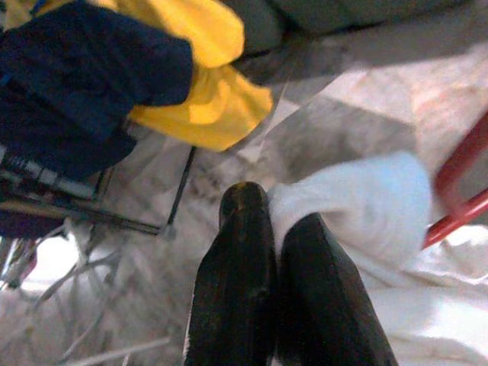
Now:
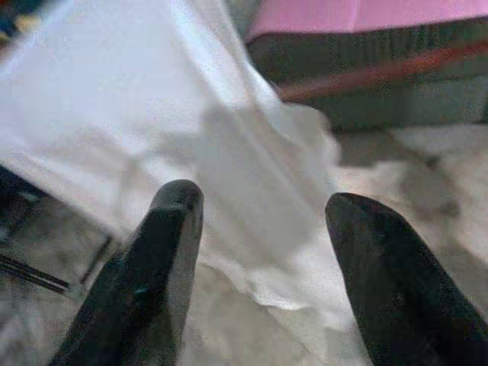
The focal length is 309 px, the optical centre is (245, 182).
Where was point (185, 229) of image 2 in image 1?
on the gripper
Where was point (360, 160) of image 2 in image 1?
[444, 50]
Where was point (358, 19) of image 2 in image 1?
out of view
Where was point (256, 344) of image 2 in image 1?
hidden
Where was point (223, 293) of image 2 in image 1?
hidden
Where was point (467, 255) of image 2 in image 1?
out of view
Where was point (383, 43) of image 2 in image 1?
out of view
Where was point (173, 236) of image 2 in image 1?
on the gripper
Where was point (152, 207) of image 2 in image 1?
on the gripper
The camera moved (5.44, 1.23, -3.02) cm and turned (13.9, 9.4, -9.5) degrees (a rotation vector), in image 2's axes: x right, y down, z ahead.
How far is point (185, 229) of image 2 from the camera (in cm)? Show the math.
Match in image 1: it moves with the camera, so can't triangulate
Depth ≈ 7.0 cm
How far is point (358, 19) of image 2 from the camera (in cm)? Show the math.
Match in image 1: out of view, so can't triangulate
Depth ≈ 62.8 cm
